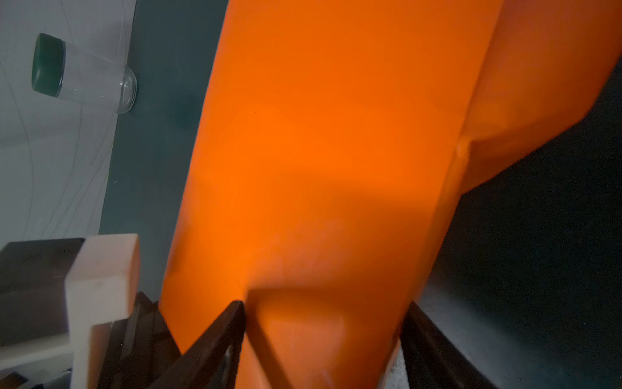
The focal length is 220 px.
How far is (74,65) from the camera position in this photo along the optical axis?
328 millimetres

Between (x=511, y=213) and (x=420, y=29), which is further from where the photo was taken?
(x=511, y=213)

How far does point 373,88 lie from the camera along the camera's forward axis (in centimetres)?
6.5

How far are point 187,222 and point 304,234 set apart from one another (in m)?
0.079

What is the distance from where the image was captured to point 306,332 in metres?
0.078

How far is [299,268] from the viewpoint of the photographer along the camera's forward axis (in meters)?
0.079

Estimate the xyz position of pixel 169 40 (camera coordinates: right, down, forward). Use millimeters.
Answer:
(-236, -214, 339)

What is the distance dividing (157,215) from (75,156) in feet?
0.974

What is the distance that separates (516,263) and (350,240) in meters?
0.094

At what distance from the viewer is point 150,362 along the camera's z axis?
0.114 m

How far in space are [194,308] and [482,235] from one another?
15.3 cm

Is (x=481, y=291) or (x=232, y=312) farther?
(x=481, y=291)

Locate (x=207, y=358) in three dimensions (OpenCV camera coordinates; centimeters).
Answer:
(-3.3, 4.7, 6.3)

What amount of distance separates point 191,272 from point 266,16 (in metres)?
0.120

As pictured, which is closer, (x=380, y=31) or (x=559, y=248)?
(x=380, y=31)

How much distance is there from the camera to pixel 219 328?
0.241 ft

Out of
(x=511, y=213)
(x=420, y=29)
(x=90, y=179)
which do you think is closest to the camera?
(x=420, y=29)

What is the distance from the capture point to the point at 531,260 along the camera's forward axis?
102mm

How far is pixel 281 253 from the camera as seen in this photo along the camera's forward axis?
8.3 cm

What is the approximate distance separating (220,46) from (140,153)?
36.9 centimetres

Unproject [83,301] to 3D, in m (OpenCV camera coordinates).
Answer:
(-0.096, 0.043, 0.088)

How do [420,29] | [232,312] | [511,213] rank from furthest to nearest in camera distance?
[511,213], [232,312], [420,29]

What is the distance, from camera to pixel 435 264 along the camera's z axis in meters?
0.124
